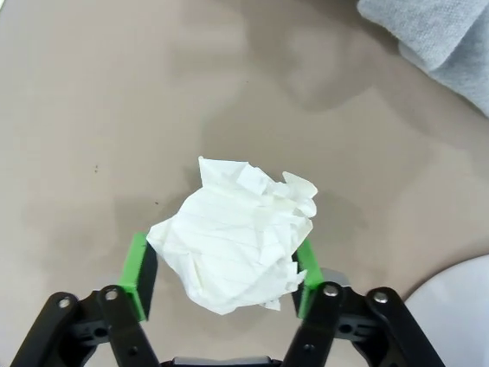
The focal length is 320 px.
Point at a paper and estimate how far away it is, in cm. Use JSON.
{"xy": [232, 238], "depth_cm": 11.5}
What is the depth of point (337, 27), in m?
0.13
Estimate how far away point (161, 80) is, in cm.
13.8
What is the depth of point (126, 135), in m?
0.15
